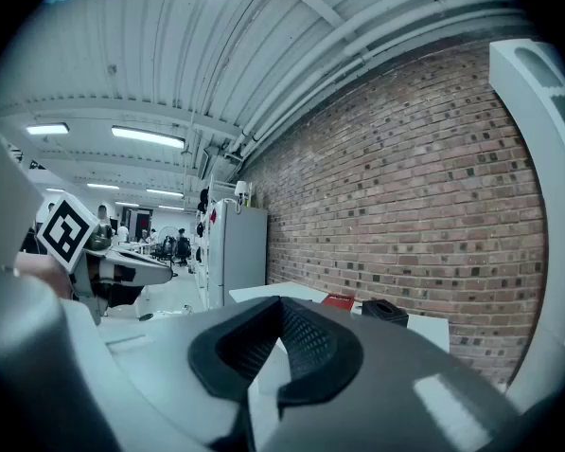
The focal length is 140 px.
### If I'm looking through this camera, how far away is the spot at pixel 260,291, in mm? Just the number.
1014

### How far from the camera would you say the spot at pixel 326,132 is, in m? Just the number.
1.107

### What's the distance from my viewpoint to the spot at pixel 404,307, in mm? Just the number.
567

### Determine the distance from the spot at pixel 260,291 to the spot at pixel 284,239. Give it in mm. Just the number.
607

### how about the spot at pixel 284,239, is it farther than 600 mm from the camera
Yes.

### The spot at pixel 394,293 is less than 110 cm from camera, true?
Yes.

